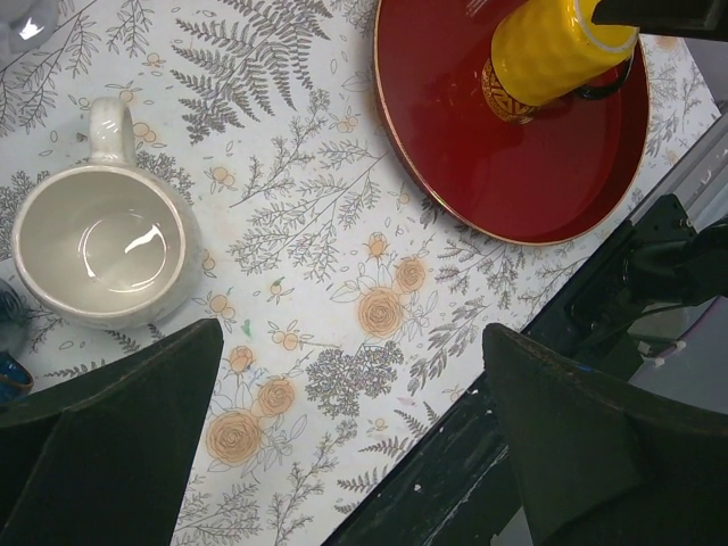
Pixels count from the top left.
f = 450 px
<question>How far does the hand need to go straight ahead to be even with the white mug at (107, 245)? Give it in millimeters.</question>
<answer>The axial distance from the jaws to the white mug at (107, 245) is 123 millimeters.</answer>
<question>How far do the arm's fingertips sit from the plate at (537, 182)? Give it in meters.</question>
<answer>The gap from the gripper tips to the plate at (537, 182) is around 0.342 meters.</answer>
